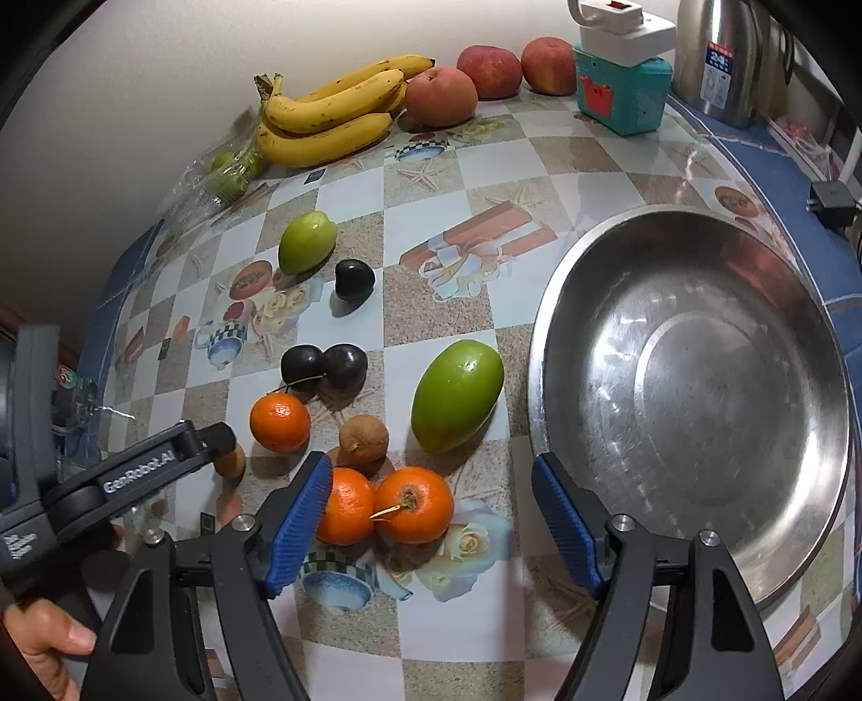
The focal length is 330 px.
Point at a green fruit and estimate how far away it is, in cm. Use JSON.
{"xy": [456, 395], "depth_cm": 14.3}
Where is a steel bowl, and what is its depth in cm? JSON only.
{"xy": [689, 392], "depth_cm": 14.1}
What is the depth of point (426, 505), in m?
0.13
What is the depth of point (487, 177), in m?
0.23
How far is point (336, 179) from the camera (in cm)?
27.3
